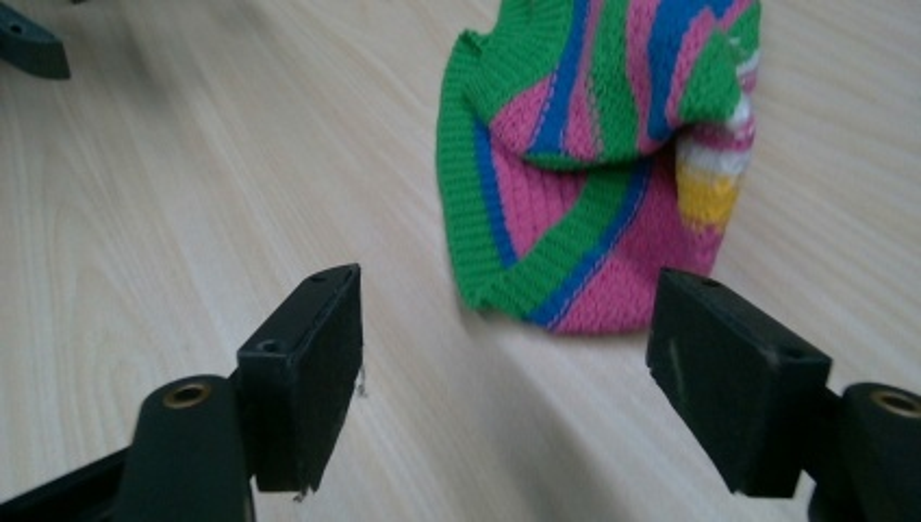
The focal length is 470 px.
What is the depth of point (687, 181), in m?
0.147
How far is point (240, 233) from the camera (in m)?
0.196
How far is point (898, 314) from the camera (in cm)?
15.1
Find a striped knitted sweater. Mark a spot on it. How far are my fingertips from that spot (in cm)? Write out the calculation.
Where the fingertips would meet: at (496, 297), depth ≈ 11.2 cm
Striped knitted sweater: at (596, 120), depth ≈ 16.7 cm
Ahead = object depth − fingertip depth = 16.7 − 11.2 = 5.5 cm
Right of the fingertips ≈ 4.0 cm
Down from the fingertips ≈ -5.8 cm
Distance = √(ahead² + right² + down²) = √(5.5² + 4.0² + (-5.8)²) = 8.9 cm
